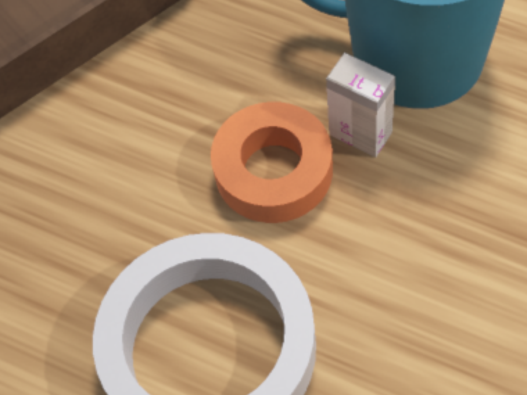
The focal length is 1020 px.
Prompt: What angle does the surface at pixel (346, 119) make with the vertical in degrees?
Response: 0°

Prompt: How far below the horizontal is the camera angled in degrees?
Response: 61°

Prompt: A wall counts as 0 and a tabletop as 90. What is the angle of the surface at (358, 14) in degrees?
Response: 4°

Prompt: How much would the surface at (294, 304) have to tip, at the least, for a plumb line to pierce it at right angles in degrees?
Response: 0°

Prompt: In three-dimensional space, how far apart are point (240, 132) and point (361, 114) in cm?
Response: 7cm

